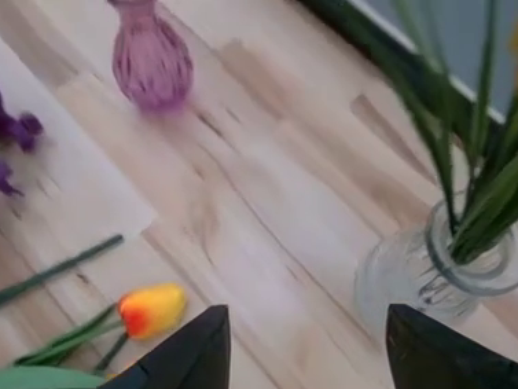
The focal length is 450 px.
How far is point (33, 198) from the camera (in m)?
0.343
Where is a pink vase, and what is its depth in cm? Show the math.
Location: (153, 66)
Opposite edges: (113, 57), (189, 53)
Apparent size = sqrt((189 - 113)**2 + (57 - 53)**2) = 76 px
True size ~ 5.4 cm
Depth = focal length * true size / apparent size = 450 * 5.4 / 76 = 32.0 cm
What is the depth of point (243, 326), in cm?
31.6
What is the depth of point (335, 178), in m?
0.355
